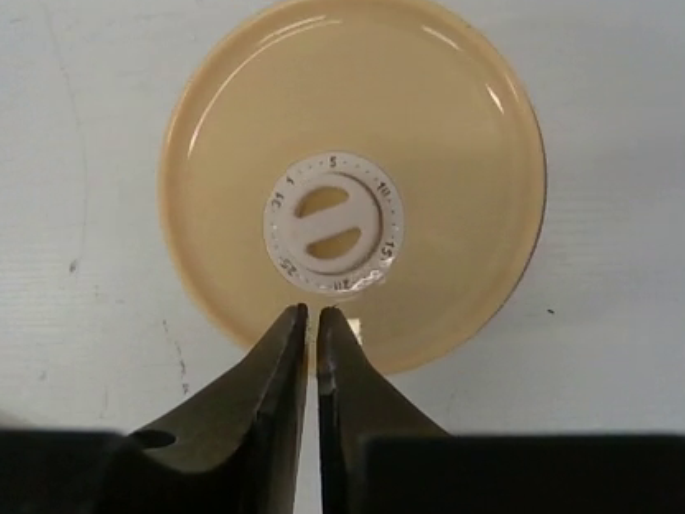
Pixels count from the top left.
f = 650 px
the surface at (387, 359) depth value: 7 inches
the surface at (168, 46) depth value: 11 inches
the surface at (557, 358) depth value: 10 inches
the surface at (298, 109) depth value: 8 inches
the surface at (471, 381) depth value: 10 inches
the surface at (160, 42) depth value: 11 inches
